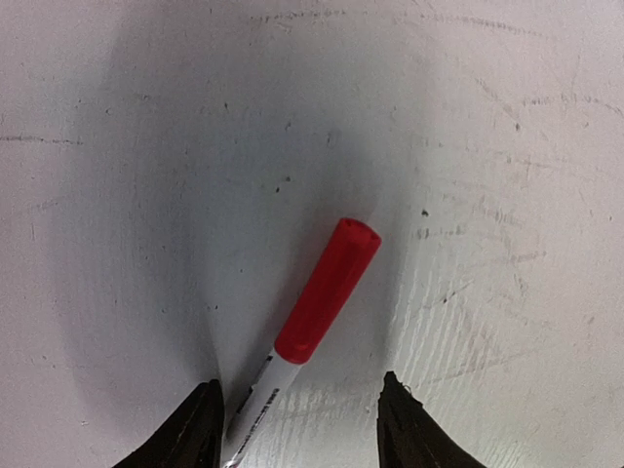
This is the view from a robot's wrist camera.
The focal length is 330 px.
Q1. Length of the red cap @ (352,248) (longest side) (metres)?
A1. 0.046 metres

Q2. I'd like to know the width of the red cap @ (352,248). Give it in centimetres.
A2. 1.2 centimetres

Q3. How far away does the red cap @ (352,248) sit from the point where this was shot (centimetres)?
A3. 8.8 centimetres

